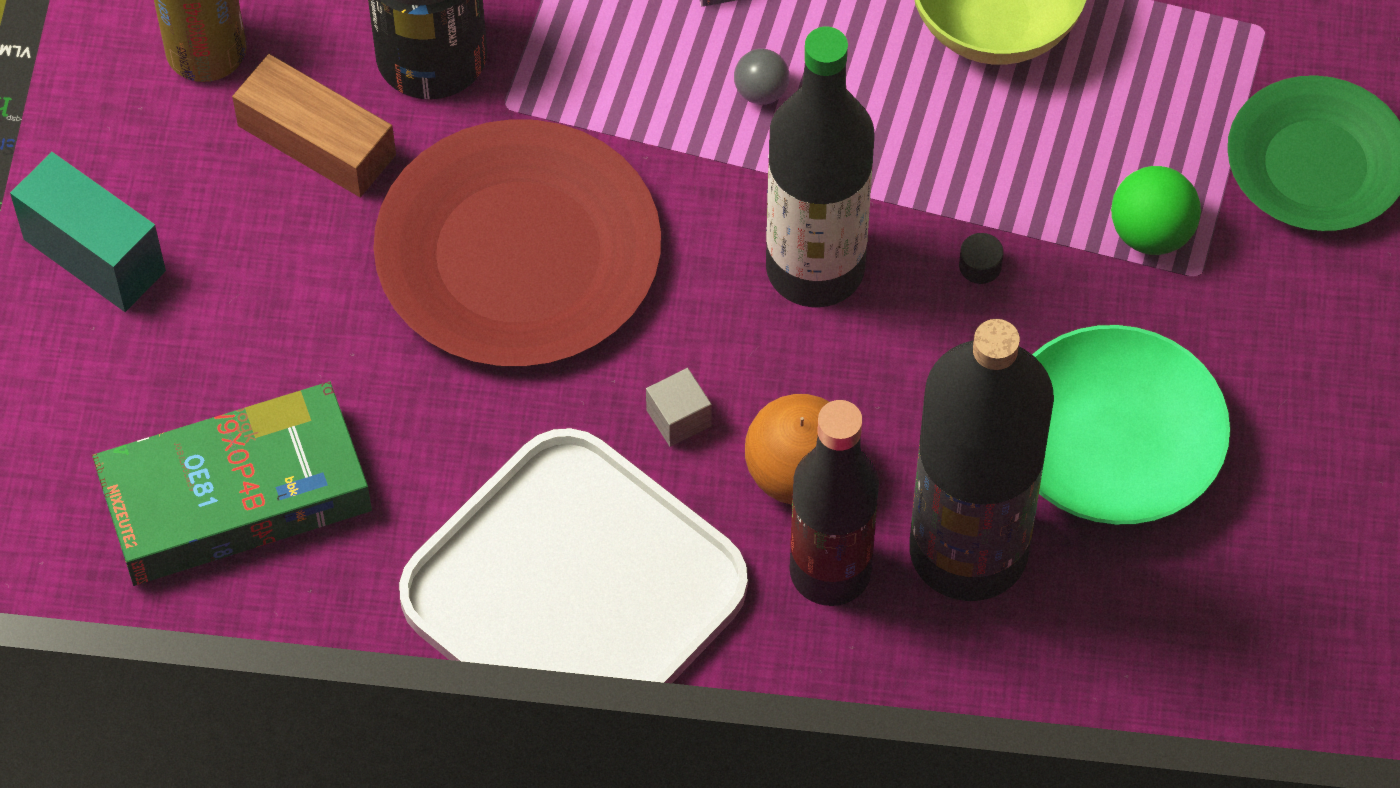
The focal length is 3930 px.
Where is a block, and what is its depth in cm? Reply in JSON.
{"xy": [88, 231], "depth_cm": 293.2}
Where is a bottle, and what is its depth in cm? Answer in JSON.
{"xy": [819, 181], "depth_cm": 282.0}
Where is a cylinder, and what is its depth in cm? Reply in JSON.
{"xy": [981, 258], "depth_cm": 297.3}
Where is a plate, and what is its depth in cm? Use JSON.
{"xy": [1317, 153], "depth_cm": 303.9}
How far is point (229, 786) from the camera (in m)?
2.346
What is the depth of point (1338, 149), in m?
3.040
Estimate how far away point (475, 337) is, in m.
2.952
